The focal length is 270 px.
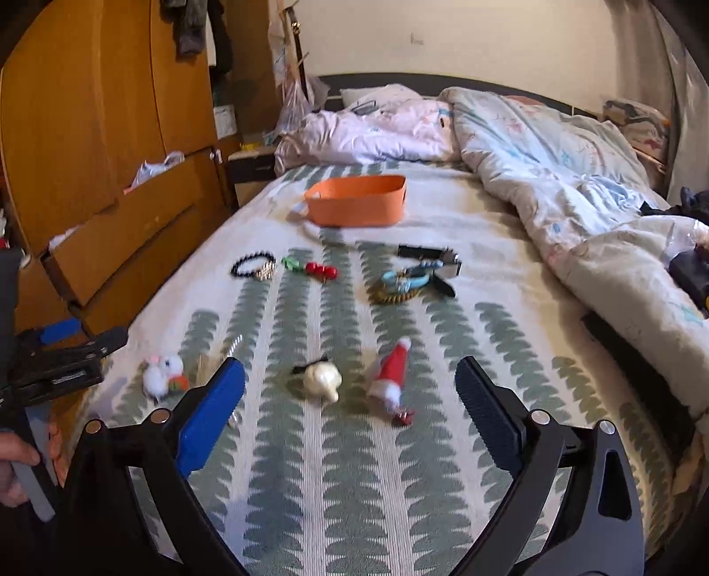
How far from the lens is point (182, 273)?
0.453 meters

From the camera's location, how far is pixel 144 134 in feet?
2.769

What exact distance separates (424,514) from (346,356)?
0.577ft

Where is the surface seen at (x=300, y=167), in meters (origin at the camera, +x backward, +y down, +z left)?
(-0.969, -0.446, 0.189)

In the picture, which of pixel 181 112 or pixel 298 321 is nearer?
pixel 298 321

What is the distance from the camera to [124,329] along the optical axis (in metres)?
0.171

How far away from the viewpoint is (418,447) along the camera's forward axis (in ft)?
0.627

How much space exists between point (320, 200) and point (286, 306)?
0.236m

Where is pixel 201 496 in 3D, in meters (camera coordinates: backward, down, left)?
(-0.155, 0.182, 0.127)

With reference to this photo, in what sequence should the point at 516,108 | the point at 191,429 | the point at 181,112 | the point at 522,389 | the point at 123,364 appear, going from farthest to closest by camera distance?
the point at 181,112 → the point at 516,108 → the point at 123,364 → the point at 522,389 → the point at 191,429

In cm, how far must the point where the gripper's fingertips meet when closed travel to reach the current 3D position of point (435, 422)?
13.1

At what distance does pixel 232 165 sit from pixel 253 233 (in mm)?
1289

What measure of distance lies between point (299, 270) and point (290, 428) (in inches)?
10.09

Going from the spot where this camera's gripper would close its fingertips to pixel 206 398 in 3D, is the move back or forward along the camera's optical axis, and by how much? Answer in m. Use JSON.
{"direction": "back", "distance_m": 0.051}

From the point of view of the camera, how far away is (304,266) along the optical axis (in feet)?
1.429

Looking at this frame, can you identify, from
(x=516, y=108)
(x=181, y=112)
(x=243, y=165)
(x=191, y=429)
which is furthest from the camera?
(x=243, y=165)

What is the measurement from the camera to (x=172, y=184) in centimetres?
93.0

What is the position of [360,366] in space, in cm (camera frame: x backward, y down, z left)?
(-26.6, 8.2, -1.1)

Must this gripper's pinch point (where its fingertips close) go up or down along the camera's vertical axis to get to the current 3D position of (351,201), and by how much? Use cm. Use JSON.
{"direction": "up", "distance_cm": 18.7}

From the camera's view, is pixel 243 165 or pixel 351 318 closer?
pixel 351 318

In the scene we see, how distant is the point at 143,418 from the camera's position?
0.209m

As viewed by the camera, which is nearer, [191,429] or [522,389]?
[191,429]

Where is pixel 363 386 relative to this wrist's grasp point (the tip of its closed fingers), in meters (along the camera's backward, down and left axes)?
(-0.117, 0.060, -0.011)

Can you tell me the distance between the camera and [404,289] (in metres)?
0.333

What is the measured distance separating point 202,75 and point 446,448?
1820 millimetres

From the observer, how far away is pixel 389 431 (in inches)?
8.11

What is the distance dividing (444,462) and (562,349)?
0.676 ft
